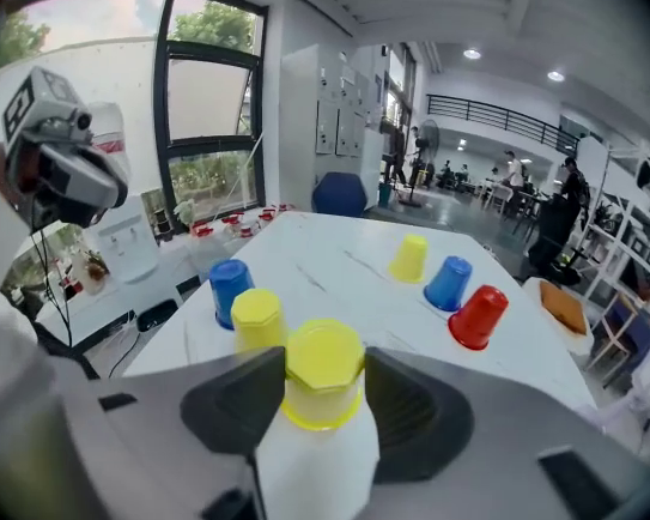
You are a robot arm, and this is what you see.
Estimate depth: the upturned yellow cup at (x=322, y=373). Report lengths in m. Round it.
0.10

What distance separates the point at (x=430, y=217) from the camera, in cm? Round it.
253

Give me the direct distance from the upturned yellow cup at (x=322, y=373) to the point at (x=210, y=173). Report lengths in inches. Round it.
76

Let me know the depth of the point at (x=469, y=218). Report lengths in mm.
2762

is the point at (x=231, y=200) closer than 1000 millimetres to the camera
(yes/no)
No.

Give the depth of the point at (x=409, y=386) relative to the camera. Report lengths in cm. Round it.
7

